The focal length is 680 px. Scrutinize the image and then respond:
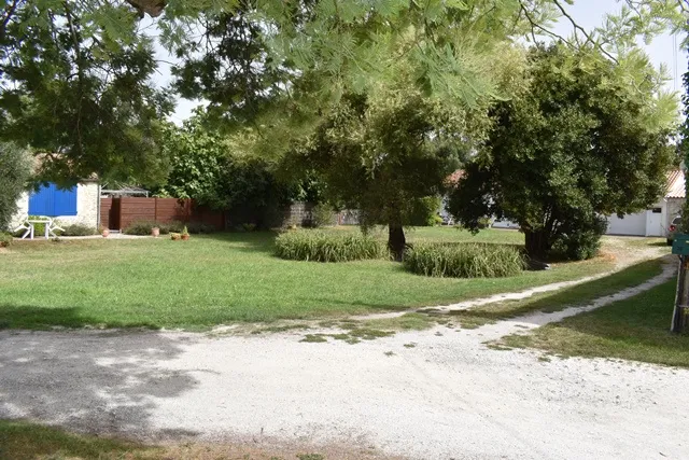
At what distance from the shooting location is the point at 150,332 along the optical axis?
8891mm

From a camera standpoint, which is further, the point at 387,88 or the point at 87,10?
the point at 387,88

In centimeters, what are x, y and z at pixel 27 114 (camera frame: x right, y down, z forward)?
(-334, -121, 721)

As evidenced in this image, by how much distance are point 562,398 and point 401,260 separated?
15.0m

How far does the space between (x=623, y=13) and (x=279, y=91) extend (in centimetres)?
365

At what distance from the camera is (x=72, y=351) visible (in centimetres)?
763

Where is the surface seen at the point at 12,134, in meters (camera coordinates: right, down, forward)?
(-3.49, -1.01, 7.20)

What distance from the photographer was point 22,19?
603cm

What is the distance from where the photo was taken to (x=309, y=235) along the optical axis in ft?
71.7

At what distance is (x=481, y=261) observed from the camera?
57.5ft

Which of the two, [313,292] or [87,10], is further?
[313,292]

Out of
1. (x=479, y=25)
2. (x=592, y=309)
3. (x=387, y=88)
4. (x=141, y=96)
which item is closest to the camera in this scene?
(x=479, y=25)

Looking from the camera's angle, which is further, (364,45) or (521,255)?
(521,255)

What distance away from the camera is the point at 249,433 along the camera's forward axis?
205 inches

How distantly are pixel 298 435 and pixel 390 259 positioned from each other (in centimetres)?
1625

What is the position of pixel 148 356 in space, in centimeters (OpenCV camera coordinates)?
(-216, 139, 752)

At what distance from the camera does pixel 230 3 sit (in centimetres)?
448

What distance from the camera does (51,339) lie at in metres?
8.29

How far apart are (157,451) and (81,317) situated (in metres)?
5.59

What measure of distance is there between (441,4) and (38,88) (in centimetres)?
474

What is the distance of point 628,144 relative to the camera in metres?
20.6

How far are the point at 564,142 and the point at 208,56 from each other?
13906 millimetres

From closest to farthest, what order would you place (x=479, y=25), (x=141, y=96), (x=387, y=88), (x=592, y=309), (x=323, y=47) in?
1. (x=323, y=47)
2. (x=479, y=25)
3. (x=141, y=96)
4. (x=592, y=309)
5. (x=387, y=88)
